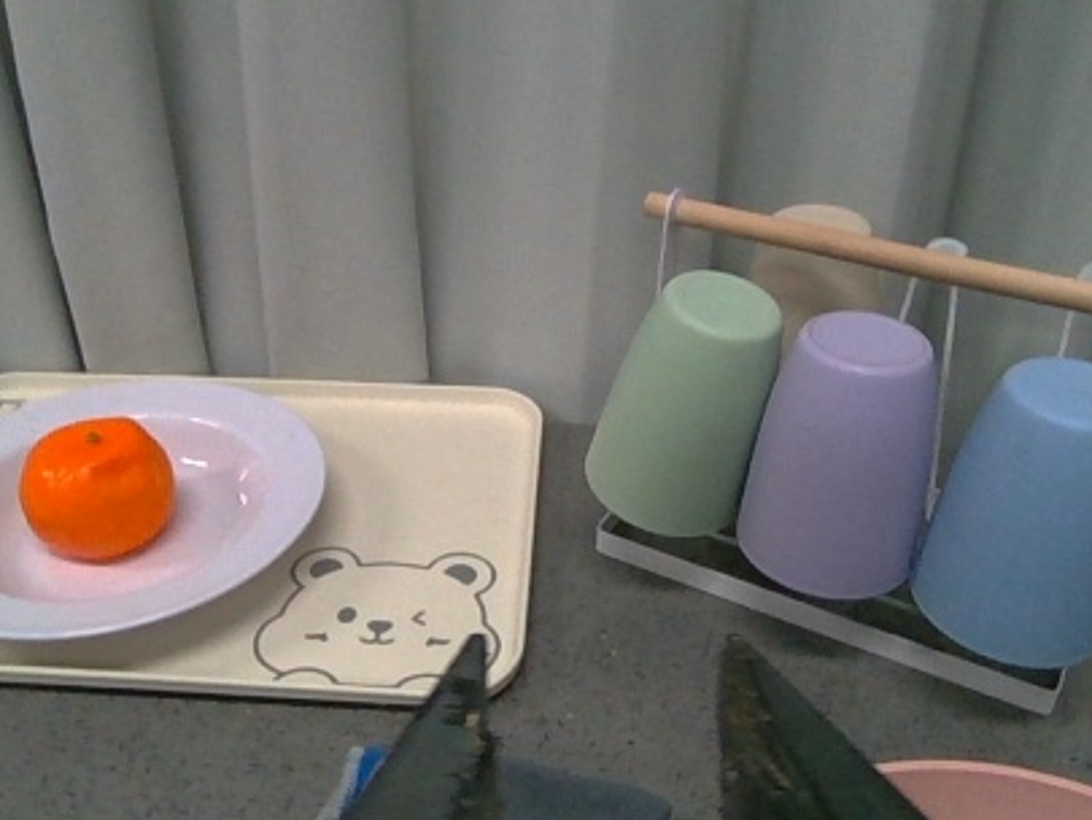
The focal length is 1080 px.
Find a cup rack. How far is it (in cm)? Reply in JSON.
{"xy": [883, 624], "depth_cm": 50.5}
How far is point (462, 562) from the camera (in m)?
0.561
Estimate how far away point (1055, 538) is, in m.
0.397
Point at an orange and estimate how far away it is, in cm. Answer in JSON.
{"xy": [98, 476], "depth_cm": 53.4}
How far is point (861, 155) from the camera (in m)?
0.590
